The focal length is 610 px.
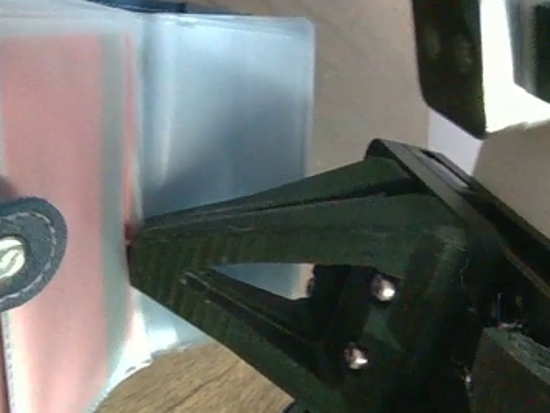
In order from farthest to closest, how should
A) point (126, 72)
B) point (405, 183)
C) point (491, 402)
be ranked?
point (405, 183) → point (126, 72) → point (491, 402)

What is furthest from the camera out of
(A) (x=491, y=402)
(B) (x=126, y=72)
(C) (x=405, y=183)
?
(C) (x=405, y=183)

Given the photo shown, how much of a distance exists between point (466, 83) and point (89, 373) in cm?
11.4

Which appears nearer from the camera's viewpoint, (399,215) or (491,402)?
(491,402)

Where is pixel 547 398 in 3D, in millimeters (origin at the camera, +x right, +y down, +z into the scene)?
(33, 23, 81)

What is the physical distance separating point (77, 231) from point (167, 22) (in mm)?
63

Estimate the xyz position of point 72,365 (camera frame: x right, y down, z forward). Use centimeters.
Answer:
(-4.5, 3.5, 13.3)

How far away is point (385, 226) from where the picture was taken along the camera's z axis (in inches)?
5.87

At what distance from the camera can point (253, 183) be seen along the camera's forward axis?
0.197 metres

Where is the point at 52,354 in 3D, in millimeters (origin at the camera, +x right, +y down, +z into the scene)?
(-47, 31, 126)

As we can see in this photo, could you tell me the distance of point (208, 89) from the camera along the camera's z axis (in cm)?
17.5

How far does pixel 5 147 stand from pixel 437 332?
0.108 m

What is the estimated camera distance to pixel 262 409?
28.5cm

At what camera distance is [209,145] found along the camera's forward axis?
0.179 m

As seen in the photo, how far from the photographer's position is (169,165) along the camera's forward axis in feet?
0.546

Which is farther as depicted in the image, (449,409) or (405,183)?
(405,183)

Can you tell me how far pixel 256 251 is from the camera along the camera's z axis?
0.153 meters

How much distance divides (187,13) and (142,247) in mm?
80

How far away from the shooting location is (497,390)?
0.307ft

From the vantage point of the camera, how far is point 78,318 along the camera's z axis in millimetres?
135

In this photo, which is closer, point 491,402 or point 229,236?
point 491,402

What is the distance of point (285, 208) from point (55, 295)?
0.206ft
